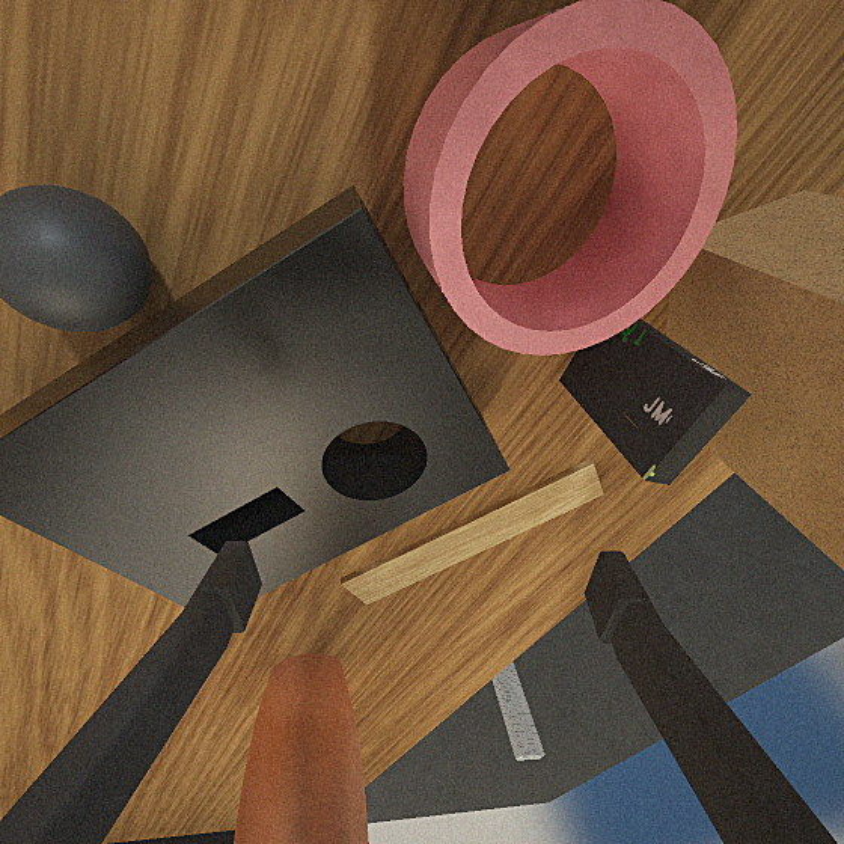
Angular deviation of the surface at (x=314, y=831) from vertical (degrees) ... 1
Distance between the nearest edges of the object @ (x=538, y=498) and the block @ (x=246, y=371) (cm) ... 6.7
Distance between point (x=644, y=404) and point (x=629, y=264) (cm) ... 5.5
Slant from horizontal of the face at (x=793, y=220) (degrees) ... 90
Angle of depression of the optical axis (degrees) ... 52
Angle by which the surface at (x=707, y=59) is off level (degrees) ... 0
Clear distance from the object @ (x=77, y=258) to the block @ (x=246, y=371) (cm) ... 0.6
